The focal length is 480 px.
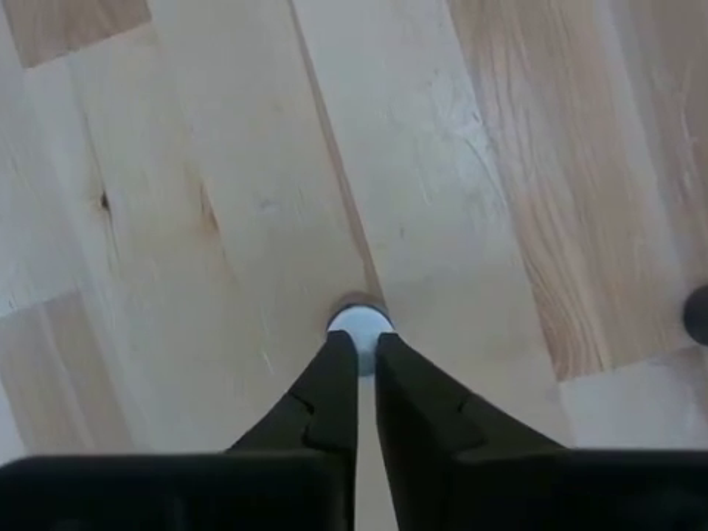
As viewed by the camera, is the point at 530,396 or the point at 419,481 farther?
the point at 530,396

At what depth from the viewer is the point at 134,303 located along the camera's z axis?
152 mm

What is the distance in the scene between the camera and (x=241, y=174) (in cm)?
14.9

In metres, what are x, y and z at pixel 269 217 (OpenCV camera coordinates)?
(-0.027, -0.015, 0.150)

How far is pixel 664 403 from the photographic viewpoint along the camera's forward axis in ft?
0.506

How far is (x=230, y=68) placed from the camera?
14.6 cm

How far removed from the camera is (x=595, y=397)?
6.06 inches

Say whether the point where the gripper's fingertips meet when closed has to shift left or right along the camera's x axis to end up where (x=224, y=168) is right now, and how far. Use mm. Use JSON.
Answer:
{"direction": "left", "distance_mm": 43}

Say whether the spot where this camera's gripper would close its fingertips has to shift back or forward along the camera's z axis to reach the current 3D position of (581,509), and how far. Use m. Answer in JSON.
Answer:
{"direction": "back", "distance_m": 0.072}

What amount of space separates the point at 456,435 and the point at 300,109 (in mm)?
113

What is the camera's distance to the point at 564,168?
0.486 feet

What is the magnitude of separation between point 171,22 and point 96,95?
33mm

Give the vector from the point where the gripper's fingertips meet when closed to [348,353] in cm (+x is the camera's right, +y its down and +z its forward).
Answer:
(-0.3, -0.2, -1.7)

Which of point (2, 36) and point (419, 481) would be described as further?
point (2, 36)

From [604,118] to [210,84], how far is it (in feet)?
0.392

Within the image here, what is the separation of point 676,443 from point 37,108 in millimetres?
229

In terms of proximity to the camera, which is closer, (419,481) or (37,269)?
(419,481)

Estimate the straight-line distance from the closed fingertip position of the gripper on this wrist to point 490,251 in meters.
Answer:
0.061

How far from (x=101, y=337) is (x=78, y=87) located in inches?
3.21

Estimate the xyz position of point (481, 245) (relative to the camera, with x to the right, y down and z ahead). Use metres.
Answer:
(0.039, -0.006, 0.150)

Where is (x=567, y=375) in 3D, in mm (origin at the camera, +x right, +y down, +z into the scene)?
(66, 34, 153)

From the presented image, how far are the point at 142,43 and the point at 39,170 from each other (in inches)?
2.11

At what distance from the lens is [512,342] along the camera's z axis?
153 mm

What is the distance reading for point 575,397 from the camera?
15.4 cm

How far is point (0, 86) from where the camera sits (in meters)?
0.146
